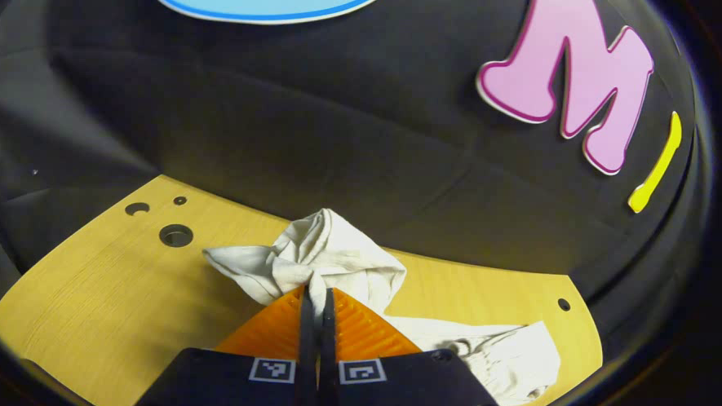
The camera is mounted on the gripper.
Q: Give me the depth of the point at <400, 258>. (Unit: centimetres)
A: 46.9 centimetres
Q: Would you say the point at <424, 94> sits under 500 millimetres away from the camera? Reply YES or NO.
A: YES
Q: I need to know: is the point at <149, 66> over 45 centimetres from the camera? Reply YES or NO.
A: NO
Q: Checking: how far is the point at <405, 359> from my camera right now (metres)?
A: 0.071 metres
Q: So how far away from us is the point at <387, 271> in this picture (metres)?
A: 0.184 metres
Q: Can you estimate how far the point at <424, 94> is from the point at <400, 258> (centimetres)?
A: 32.8 centimetres
